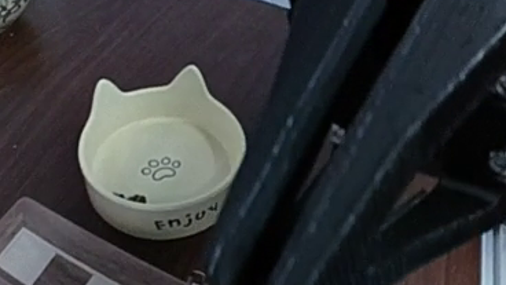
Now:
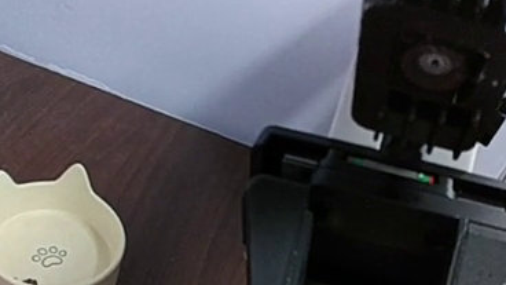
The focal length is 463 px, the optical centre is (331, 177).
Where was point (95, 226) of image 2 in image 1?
[212, 132]
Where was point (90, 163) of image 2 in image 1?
[207, 64]
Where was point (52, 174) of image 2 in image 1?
[166, 79]
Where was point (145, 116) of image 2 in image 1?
[270, 13]
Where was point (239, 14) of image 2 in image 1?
out of view
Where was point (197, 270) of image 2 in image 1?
hidden
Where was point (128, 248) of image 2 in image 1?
[251, 155]
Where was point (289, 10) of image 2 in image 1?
out of view
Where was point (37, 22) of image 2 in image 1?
out of view
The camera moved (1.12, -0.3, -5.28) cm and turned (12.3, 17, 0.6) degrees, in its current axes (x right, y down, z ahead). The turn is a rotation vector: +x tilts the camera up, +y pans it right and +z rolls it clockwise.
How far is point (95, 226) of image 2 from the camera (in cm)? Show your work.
In image 1: (212, 132)
Lens distortion: too large to triangulate
Estimated depth ≈ 37.7 cm
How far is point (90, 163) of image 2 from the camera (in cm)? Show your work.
In image 1: (207, 64)
Lens distortion: too large to triangulate
Estimated depth ≈ 46.9 cm
